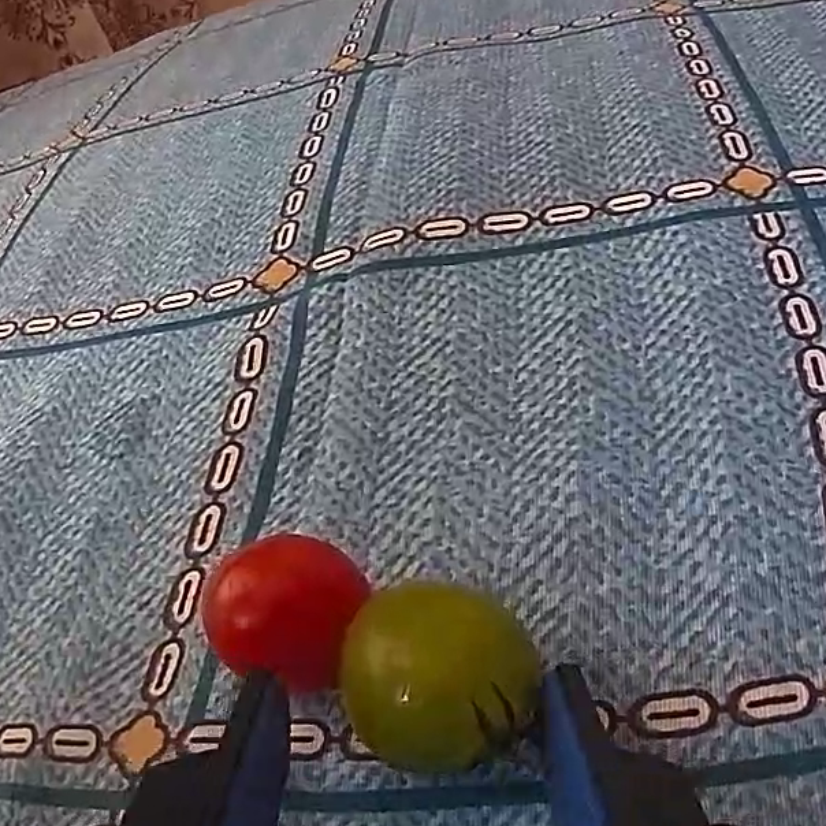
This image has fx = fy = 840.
breadth of the green fruit at pixel column 439, row 674: 3 cm
the green fruit at pixel column 439, row 674 depth: 11 cm
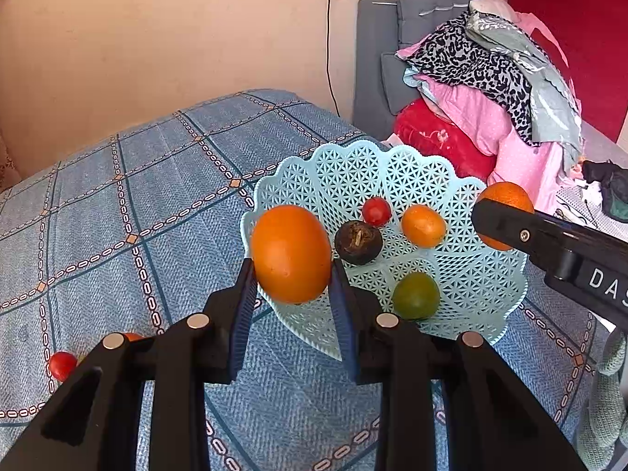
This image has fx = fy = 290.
breadth of the smooth orange at pixel column 289, row 243: 3 cm
the red tomato at pixel column 377, row 211 depth: 25 cm
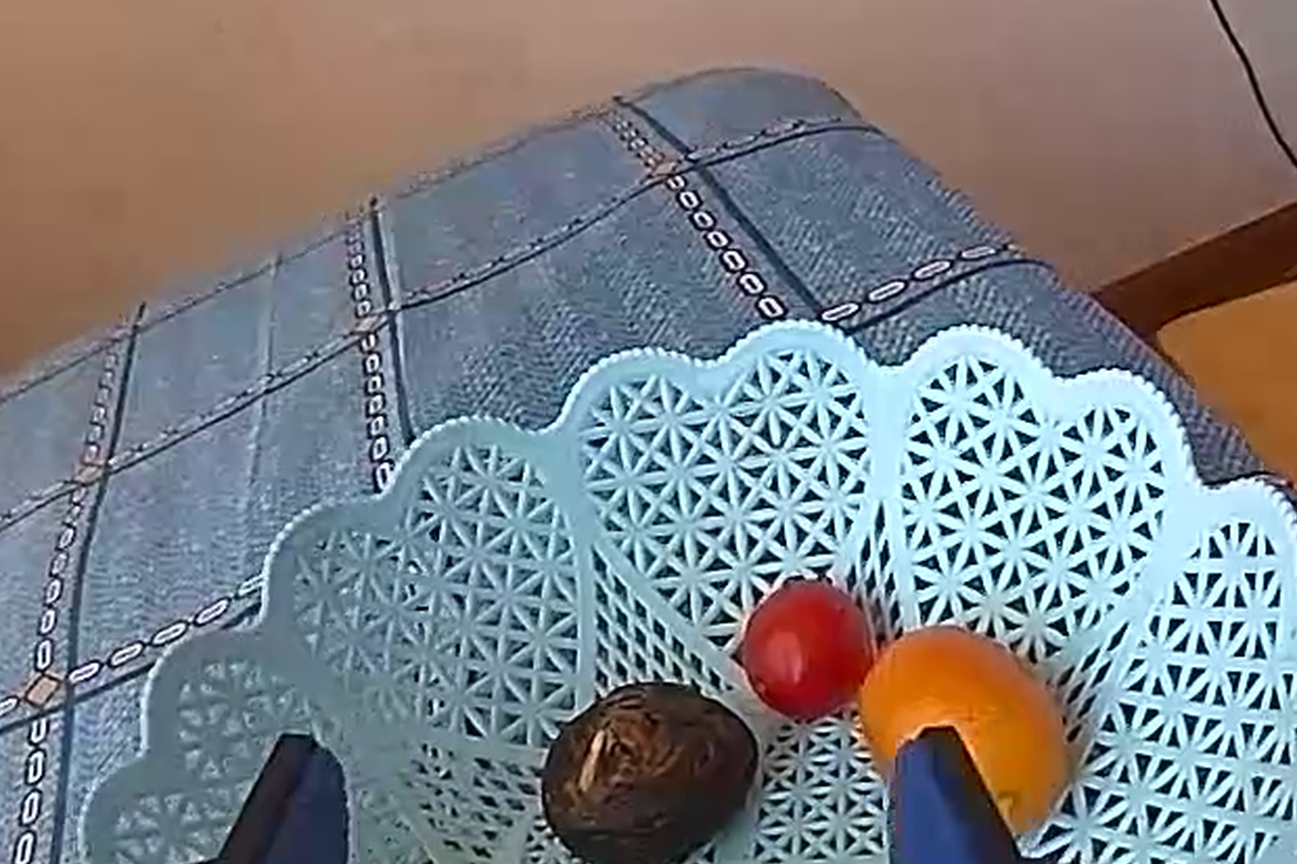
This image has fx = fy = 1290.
breadth of the dark fruit at pixel column 655, row 764: 4 cm
the red tomato at pixel column 808, row 641 depth: 25 cm
